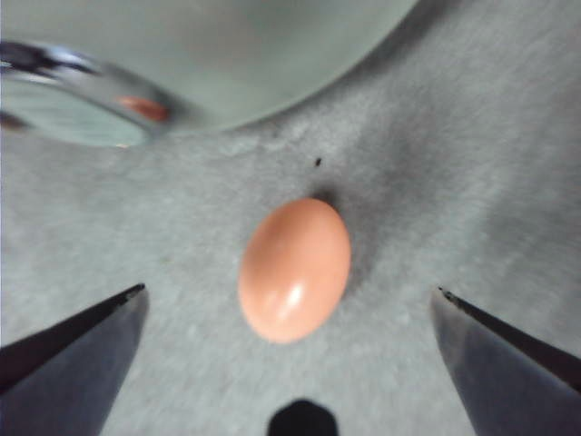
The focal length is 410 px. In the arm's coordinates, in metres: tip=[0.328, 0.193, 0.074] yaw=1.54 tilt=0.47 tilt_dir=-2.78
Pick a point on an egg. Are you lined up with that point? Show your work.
Egg: at (296, 269)
Where the gripper would land: (305, 290)
Gap right in the picture ≈ -0.003 m
Gap up in the picture ≈ 0.007 m
Picture right, in the arm's axes = (cos(yaw), sin(yaw)) = (cos(1.54), sin(1.54)) = (0.031, 1.000)
Picture up, in the arm's axes = (-sin(yaw), cos(yaw)) = (-1.000, 0.031)
Move = gap right × picture right + gap up × picture up = -0.003 × (0.031, 1.000) + 0.007 × (-1.000, 0.031) = (-0.007, -0.003) m
Target = tip + move = (0.328, 0.193) + (-0.007, -0.003) = (0.321, 0.190) m
Length of the move = √((-0.007)² + (-0.003)²) = 0.008 m
Lined up (within 0.02 m)? 0.008 < 0.02, so yes
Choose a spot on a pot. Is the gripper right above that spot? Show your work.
Pot: at (272, 55)
Where the gripper would land: (305, 290)
Gap right in the picture ≈ -0.003 m
Gap up in the picture ≈ 0.067 m
Picture right, in the arm's axes = (cos(yaw), sin(yaw)) = (cos(1.54), sin(1.54)) = (0.031, 1.000)
Picture up, in the arm's axes = (-sin(yaw), cos(yaw)) = (-1.000, 0.031)
Move = gap right × picture right + gap up × picture up = -0.003 × (0.031, 1.000) + 0.067 × (-1.000, 0.031) = (-0.067, -0.001) m
Target = tip + move = (0.328, 0.193) + (-0.067, -0.001) = (0.261, 0.192) m
Length of the move = √((-0.067)² + (-0.001)²) = 0.067 m
Lined up (within 0.02 m)? 0.067 ≥ 0.02, so no
